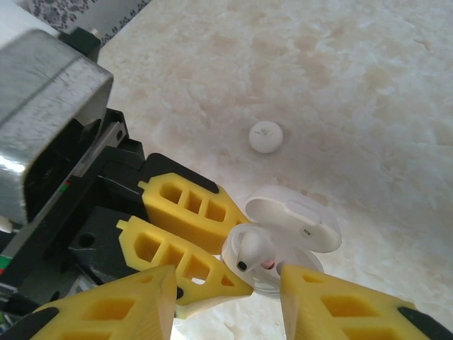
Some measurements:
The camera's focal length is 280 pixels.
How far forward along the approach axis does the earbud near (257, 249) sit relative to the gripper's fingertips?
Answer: 1.8 cm
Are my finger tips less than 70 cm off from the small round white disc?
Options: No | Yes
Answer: Yes
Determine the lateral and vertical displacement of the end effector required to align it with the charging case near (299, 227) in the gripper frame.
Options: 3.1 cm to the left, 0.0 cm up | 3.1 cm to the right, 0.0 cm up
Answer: 3.1 cm to the right, 0.0 cm up
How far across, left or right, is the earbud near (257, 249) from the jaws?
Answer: 1.2 cm to the right
